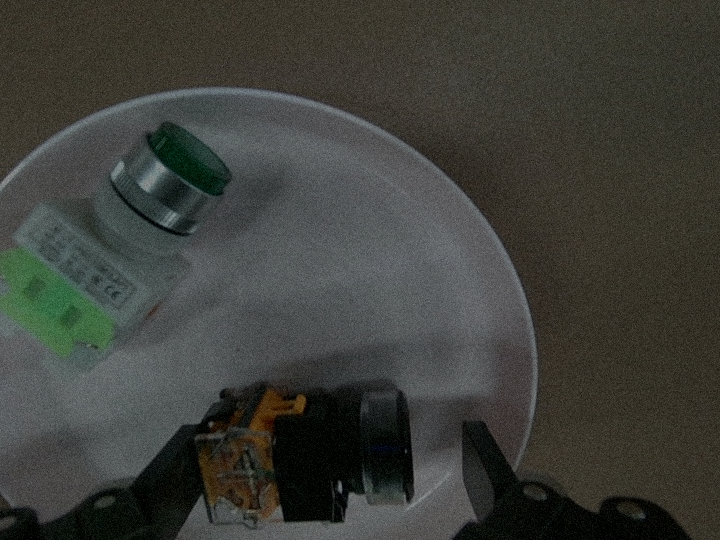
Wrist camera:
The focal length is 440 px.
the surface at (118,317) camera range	0.12 meters
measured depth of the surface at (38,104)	0.13 meters
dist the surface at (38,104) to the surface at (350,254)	0.11 meters
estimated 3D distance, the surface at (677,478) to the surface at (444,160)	0.16 meters
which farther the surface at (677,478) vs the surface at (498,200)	the surface at (677,478)
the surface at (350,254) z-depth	0.14 meters
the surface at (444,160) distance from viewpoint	0.14 meters
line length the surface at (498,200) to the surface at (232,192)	0.09 meters
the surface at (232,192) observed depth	0.14 meters
